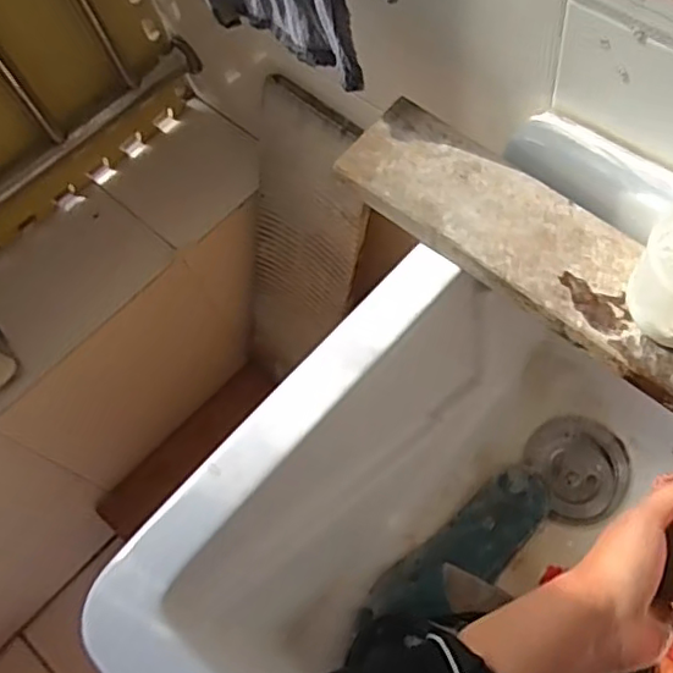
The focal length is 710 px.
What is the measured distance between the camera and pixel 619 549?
38.3cm

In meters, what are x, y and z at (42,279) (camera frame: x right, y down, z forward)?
(-0.411, -0.085, 1.082)

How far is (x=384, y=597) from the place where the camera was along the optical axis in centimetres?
69.7

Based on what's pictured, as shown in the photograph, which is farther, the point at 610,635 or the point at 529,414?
the point at 529,414

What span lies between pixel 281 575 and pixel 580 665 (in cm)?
30.4

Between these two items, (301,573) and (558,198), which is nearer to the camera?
(558,198)

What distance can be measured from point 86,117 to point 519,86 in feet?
2.18

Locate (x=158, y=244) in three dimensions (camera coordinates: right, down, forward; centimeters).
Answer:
(-25.2, -13.6, 107.5)

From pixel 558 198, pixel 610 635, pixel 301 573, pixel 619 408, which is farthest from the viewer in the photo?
pixel 619 408

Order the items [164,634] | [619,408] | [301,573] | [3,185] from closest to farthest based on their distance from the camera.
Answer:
[164,634] < [301,573] < [619,408] < [3,185]

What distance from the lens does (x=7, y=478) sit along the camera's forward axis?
1.10 metres

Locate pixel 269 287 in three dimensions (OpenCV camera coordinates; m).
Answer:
(-0.105, -0.084, 1.212)

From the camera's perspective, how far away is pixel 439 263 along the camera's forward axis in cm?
59.1

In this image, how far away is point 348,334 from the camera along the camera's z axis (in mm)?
572

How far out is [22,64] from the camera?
934 mm

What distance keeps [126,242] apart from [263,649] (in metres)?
0.65

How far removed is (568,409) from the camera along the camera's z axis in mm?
781

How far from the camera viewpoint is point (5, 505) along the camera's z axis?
112.9 centimetres

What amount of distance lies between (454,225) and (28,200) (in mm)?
742

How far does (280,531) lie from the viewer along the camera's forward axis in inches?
22.97

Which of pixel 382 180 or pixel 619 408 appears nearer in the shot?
pixel 382 180

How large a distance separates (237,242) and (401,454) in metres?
0.56

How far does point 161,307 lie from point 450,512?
56.9 centimetres
